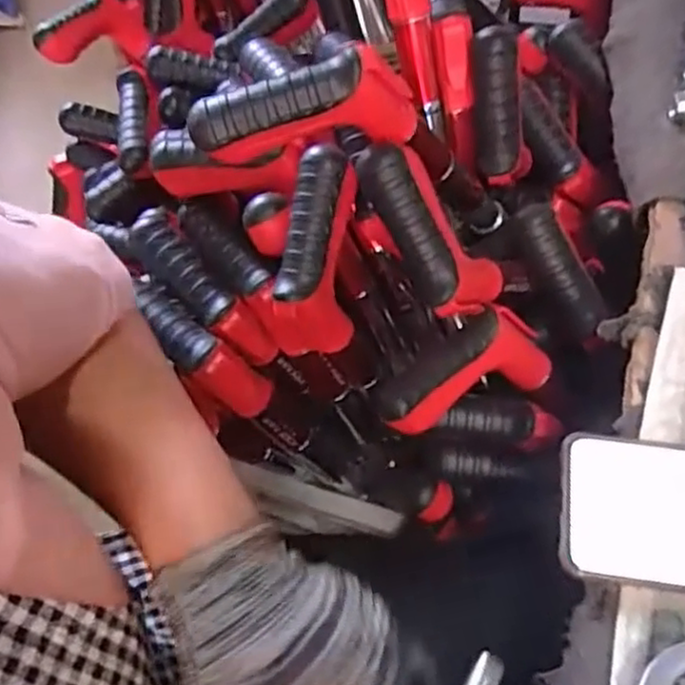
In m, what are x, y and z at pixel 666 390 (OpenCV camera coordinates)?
(0.183, 0.027, 0.404)

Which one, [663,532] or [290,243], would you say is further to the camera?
[290,243]

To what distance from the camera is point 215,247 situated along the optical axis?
51.3 centimetres

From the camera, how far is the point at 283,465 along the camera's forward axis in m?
0.637

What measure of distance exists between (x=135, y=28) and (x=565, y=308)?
0.618 m

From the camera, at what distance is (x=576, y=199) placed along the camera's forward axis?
60.6 cm

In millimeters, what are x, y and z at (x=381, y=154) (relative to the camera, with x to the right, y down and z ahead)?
(23, -114, 432)

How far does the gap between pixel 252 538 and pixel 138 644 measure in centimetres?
5.9

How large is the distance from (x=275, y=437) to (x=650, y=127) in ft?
1.186

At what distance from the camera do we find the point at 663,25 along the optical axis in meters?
0.558

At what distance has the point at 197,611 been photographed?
279mm

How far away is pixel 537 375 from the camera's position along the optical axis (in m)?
0.508

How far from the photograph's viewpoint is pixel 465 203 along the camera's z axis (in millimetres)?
577

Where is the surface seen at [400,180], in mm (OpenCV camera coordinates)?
(35, -98, 431)

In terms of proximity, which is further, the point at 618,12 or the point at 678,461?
the point at 618,12

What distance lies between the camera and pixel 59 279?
306 millimetres

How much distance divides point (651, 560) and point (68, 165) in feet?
2.413

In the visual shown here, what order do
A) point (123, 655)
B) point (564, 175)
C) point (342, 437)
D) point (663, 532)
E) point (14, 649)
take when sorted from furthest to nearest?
point (342, 437) → point (564, 175) → point (663, 532) → point (123, 655) → point (14, 649)

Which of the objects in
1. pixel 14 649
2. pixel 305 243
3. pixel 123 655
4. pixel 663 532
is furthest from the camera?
pixel 305 243

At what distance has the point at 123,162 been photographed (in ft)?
2.068

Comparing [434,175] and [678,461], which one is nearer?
[678,461]

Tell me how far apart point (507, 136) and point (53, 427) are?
1.314 ft
